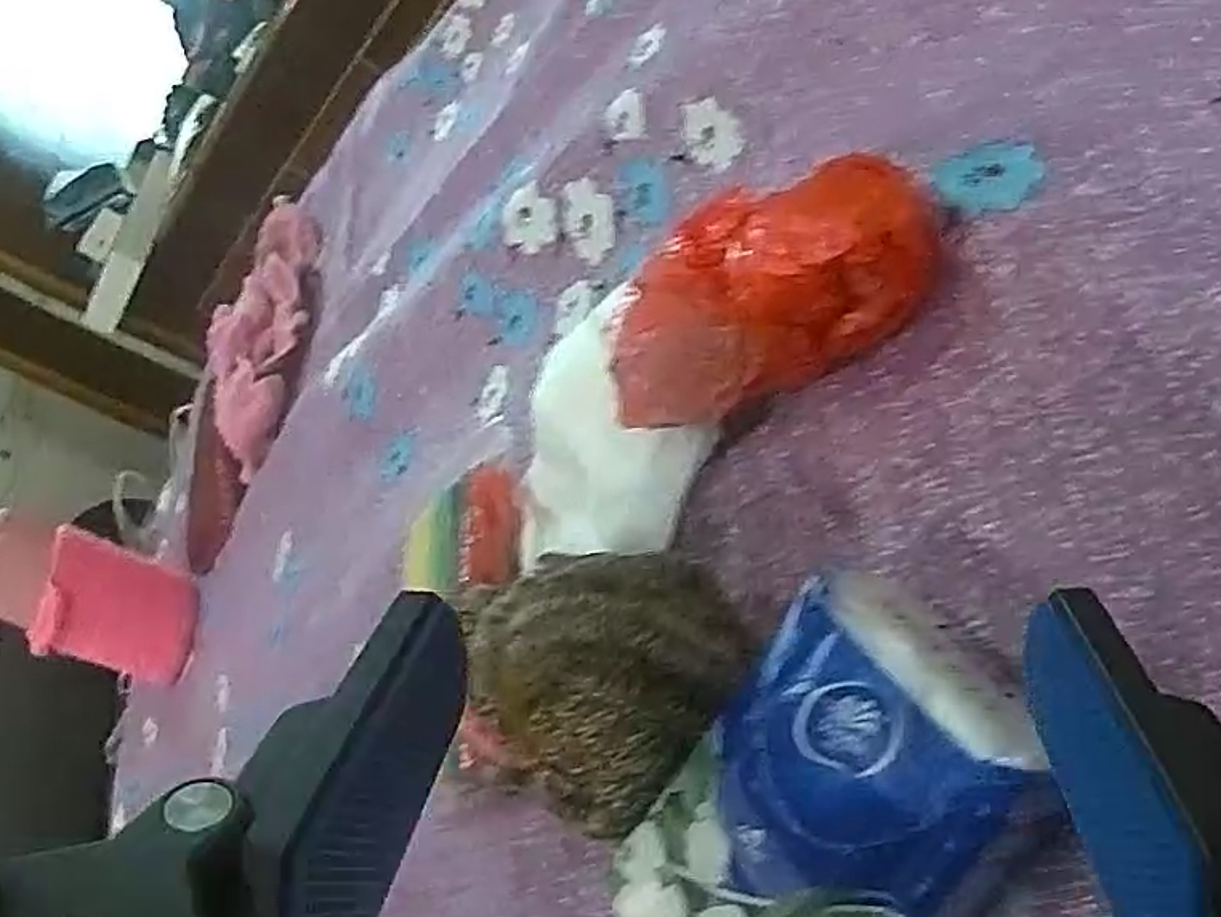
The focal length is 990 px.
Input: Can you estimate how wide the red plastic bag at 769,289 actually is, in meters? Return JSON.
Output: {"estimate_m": 0.039}
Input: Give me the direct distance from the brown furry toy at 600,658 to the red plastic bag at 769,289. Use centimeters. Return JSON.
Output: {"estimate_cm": 7.0}
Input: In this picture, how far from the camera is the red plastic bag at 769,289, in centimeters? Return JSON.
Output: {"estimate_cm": 17.4}
